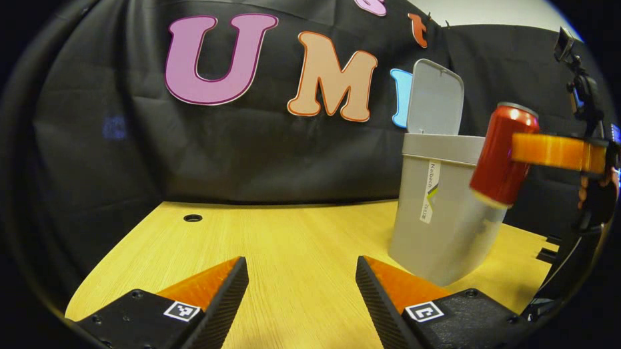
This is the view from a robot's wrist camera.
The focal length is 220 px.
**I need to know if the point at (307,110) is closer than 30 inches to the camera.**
yes

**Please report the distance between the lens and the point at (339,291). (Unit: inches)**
11.0 inches

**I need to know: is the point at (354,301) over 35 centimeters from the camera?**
no

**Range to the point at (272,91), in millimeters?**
513 millimeters

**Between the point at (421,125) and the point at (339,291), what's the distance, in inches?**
14.9 inches

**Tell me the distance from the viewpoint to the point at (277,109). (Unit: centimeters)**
53.8 centimeters

